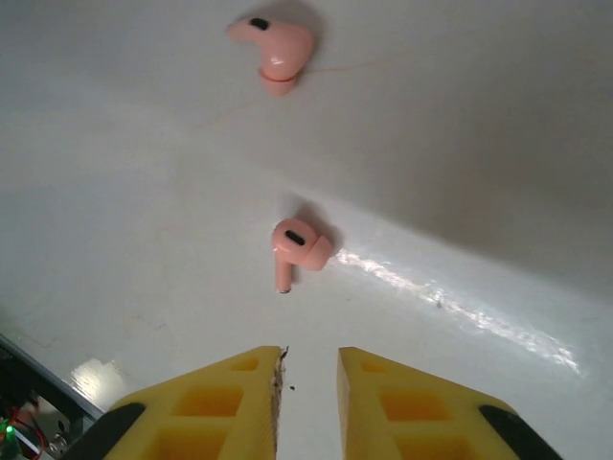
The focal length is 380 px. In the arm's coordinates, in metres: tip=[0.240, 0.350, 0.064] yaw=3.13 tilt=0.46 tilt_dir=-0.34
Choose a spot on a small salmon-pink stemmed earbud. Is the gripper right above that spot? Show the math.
Small salmon-pink stemmed earbud: at (297, 243)
Spot straight below the gripper: (369, 282)
Error right in the image ≈ -0.023 m
Error up in the image ≈ 0.016 m
Image right, in the arm's axes = (cos(yaw), sin(yaw)) = (cos(3.13), sin(3.13)) = (-1.000, 0.012)
Image up, in the arm's axes = (-sin(yaw), cos(yaw)) = (-0.012, -1.000)
Move = error right × image right + error up × image up = -0.023 × (-1.000, 0.012) + 0.016 × (-0.012, -1.000) = (0.023, -0.016) m
Target = tip + move = (0.240, 0.350) + (0.023, -0.016) = (0.263, 0.334) m
Length of the move = √(0.023² + (-0.016)²) = 0.028 m
Lined up (within 0.02 m)? 0.028 ≥ 0.02, so no
